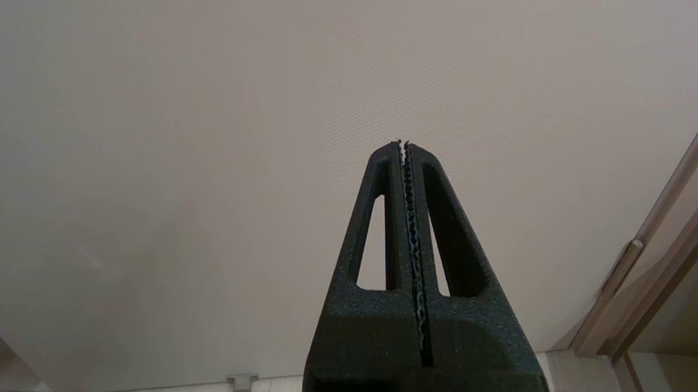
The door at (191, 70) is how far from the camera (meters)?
0.319
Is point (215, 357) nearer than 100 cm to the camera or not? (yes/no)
Yes
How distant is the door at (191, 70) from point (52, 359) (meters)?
0.491
